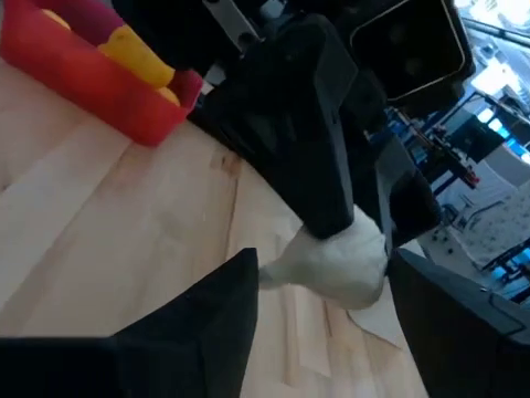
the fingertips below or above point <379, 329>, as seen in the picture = above
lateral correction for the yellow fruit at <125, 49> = left
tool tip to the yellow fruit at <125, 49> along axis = 28.4 cm
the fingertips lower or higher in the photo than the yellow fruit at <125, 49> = lower
